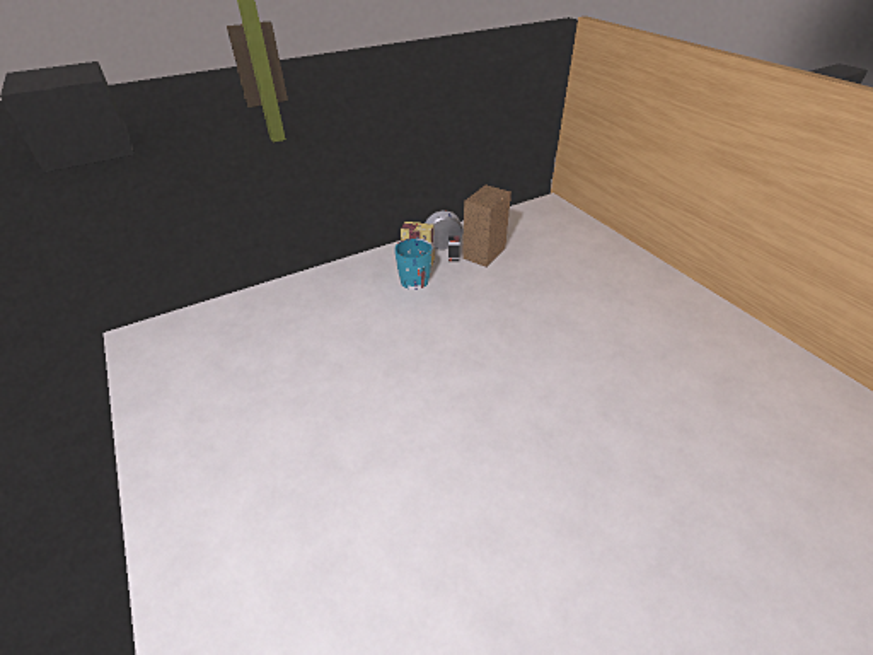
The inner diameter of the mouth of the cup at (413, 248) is 7 centimeters.
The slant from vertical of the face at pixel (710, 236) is 0°.
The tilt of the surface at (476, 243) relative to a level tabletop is 90°.
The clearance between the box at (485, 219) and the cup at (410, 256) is 9 centimeters.
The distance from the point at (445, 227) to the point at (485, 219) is 12 centimeters.
